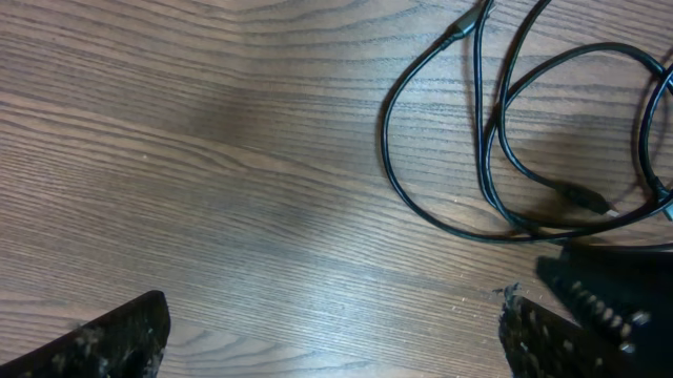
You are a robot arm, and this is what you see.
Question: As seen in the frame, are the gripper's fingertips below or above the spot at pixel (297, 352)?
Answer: above

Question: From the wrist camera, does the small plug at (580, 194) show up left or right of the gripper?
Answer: right

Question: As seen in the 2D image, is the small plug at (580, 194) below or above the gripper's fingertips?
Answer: above

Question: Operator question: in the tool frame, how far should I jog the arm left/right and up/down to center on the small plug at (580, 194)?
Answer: right by 186 mm and down by 45 mm

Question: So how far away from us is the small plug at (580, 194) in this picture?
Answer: roughly 259 mm

